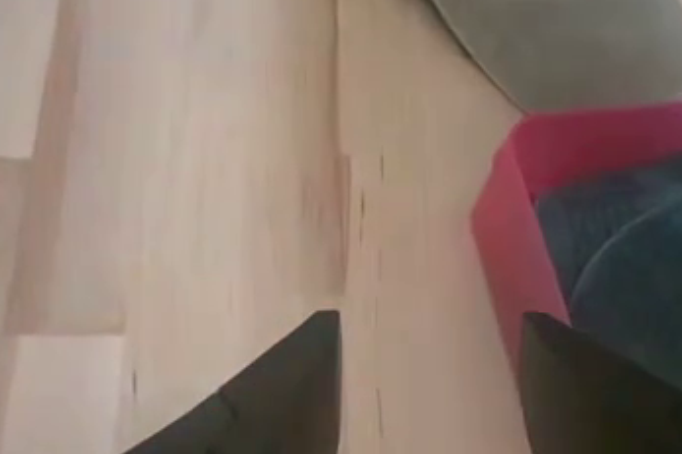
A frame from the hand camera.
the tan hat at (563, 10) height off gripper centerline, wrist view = up by 45 millimetres
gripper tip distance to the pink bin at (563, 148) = 200 millimetres
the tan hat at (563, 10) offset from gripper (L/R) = right by 93 millimetres
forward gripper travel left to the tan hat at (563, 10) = 287 millimetres
